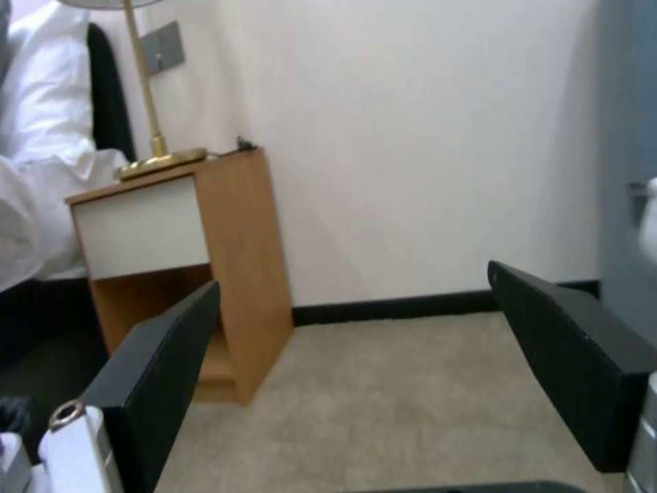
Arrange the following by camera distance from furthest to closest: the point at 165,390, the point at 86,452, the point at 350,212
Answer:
the point at 350,212 → the point at 165,390 → the point at 86,452

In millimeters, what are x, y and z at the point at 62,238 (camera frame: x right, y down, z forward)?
(-652, -7, 823)

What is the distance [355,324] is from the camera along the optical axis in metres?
1.00

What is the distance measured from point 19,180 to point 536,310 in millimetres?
914

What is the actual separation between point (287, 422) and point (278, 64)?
27.21 inches

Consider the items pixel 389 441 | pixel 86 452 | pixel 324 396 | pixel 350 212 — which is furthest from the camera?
pixel 350 212

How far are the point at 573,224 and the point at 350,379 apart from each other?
0.60 metres

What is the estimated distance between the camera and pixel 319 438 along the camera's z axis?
0.66 meters

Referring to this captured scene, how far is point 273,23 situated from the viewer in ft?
2.99

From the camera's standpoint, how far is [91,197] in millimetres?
778

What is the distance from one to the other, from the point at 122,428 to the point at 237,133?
3.284ft

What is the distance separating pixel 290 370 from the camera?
879mm

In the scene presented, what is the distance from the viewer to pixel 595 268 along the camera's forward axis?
808 mm

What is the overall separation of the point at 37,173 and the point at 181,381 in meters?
1.03

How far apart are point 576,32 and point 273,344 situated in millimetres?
901

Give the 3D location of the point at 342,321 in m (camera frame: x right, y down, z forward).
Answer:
(0.043, 0.179, 1.028)

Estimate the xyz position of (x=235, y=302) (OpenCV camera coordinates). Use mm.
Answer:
(-217, 105, 789)

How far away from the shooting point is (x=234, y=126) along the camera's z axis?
1.01 m

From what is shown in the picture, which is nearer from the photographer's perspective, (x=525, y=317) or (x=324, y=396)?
(x=525, y=317)

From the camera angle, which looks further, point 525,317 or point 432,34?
point 432,34

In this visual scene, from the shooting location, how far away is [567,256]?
2.692ft

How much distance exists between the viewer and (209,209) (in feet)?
2.39
